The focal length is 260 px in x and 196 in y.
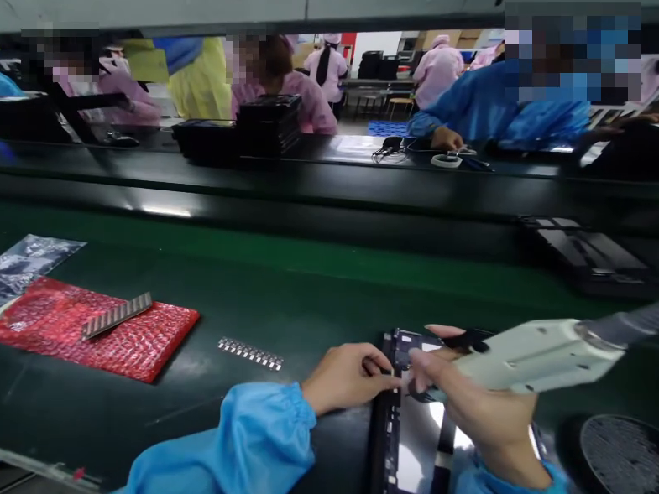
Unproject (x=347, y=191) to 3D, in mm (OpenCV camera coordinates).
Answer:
(63, -301, 1086)

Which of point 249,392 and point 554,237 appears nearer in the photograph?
point 249,392

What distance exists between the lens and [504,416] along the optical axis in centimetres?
19.8

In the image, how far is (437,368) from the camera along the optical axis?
0.709 feet

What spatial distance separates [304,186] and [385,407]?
0.952 metres

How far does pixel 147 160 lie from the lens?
94.2 centimetres

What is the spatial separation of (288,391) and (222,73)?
1.991 m

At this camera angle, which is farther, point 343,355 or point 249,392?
point 343,355

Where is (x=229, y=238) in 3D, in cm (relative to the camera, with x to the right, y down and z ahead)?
(-22.8, -2.7, 56.0)

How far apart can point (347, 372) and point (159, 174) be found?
1.026 m

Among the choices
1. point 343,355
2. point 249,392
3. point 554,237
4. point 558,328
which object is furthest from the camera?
point 554,237

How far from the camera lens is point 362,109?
378.2cm

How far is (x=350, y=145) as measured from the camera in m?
1.068

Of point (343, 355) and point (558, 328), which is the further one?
point (343, 355)

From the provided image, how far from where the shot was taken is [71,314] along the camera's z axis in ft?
1.176

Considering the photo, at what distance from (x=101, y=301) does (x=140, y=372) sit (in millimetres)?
193

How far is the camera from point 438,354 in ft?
0.773

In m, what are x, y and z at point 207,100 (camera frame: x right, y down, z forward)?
(-0.724, -1.145, 1.457)

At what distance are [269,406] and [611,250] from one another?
2.327 ft

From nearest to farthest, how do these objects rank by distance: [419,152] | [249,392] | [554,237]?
1. [249,392]
2. [554,237]
3. [419,152]

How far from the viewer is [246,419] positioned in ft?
0.713

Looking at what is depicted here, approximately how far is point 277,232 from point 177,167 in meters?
0.667

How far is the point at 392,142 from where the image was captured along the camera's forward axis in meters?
1.042
